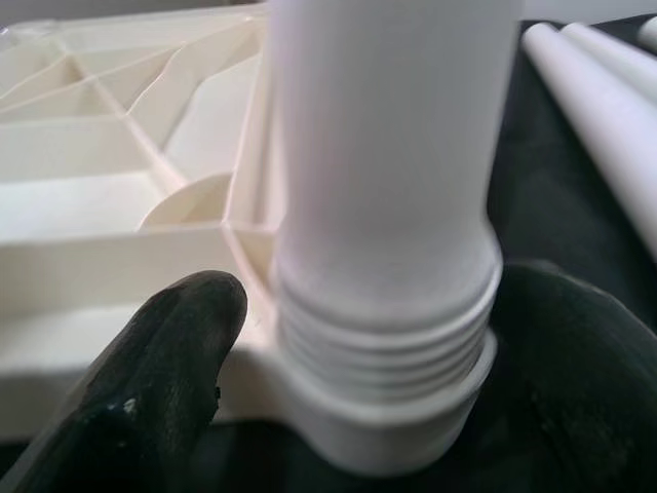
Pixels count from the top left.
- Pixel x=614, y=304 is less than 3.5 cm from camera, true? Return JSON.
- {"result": false}
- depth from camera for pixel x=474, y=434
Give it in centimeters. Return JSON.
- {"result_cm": 9.7}
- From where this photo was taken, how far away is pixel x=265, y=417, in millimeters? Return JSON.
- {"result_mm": 104}
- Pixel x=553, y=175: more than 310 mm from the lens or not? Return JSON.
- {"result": false}
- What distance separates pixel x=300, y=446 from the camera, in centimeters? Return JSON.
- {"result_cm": 9.9}
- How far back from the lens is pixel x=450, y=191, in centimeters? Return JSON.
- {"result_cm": 6.1}
